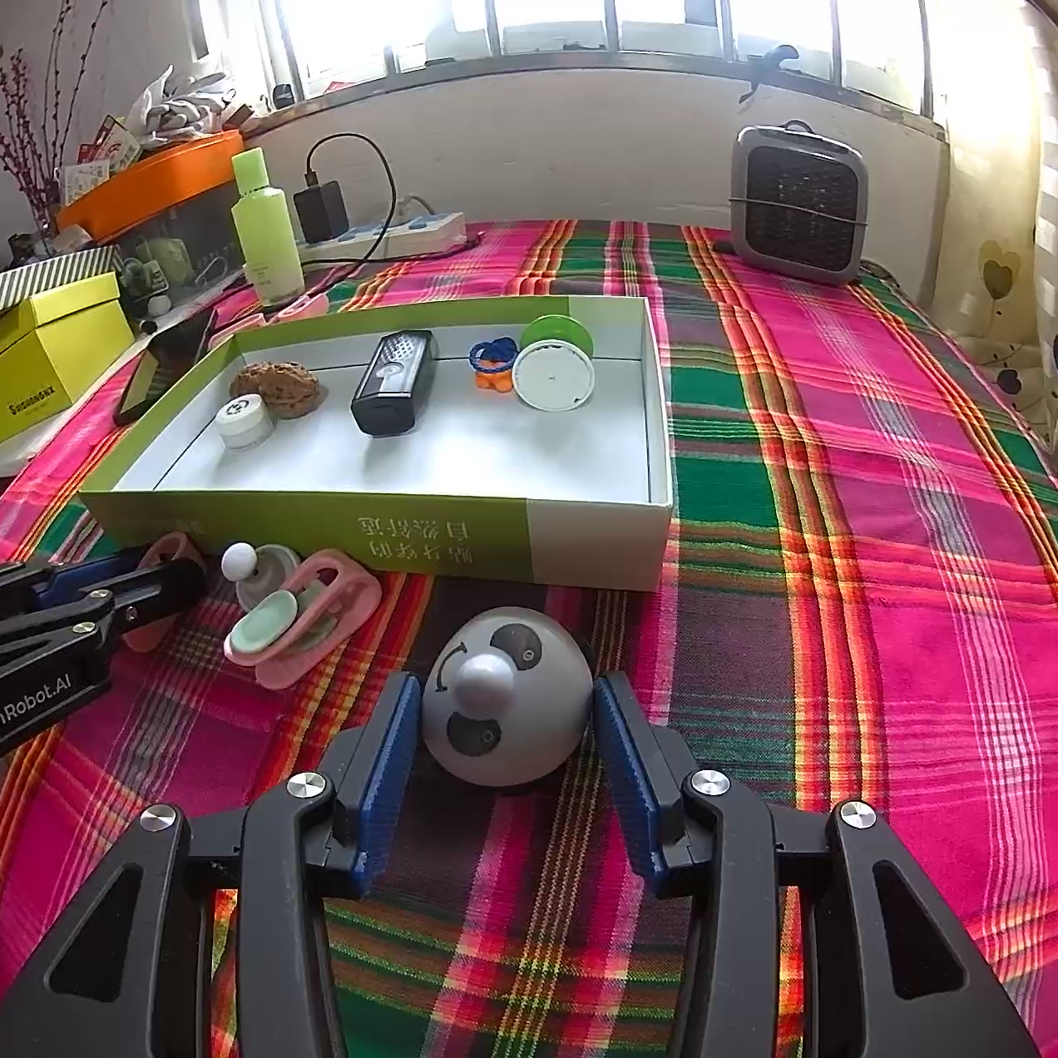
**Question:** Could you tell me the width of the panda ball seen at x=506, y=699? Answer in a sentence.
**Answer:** The width across the panda ball seen at x=506, y=699 works out to 0.039 metres.

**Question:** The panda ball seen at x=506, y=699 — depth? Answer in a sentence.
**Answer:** The panda ball seen at x=506, y=699 sits 0.111 metres from the camera.

